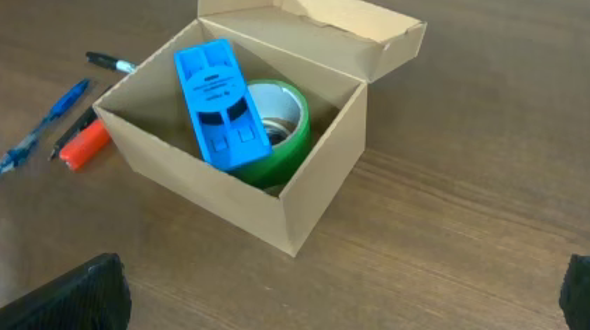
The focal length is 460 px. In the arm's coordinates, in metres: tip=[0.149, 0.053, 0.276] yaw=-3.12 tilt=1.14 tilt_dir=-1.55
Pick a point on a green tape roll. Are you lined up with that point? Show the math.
Green tape roll: pixel (279, 102)
Where the gripper would land if lowered straight down: below the image
Gap right in the image ≈ -0.069 m
Gap up in the image ≈ 0.251 m
Image right, in the arm's axes = (cos(yaw), sin(yaw)) = (cos(-3.12), sin(-3.12)) = (-1.000, -0.022)
Image up, in the arm's axes = (-sin(yaw), cos(yaw)) = (0.022, -1.000)
Move = gap right × image right + gap up × image up = -0.069 × (-1.000, -0.022) + 0.251 × (0.022, -1.000) = (0.075, -0.249) m
New position = tip + move = (0.149, 0.053) + (0.075, -0.249) = (0.224, -0.196) m
Distance to move = √(0.075² + (-0.249)²) = 0.260 m
Lined up (within 0.02 m)? 0.260 ≥ 0.02, so no
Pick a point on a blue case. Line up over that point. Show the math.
Blue case: pixel (233, 140)
Where the gripper would land if lowered straight down: below the image
Gap right in the image ≈ -0.097 m
Gap up in the image ≈ 0.187 m
Image right, in the arm's axes = (cos(yaw), sin(yaw)) = (cos(-3.12), sin(-3.12)) = (-1.000, -0.022)
Image up, in the arm's axes = (-sin(yaw), cos(yaw)) = (0.022, -1.000)
Move = gap right × image right + gap up × image up = -0.097 × (-1.000, -0.022) + 0.187 × (0.022, -1.000) = (0.101, -0.185) m
New position = tip + move = (0.149, 0.053) + (0.101, -0.185) = (0.250, -0.132) m
Distance to move = √(0.101² + (-0.185)²) = 0.211 m
Lined up before moving (within 0.02 m)? 0.211 ≥ 0.02, so no
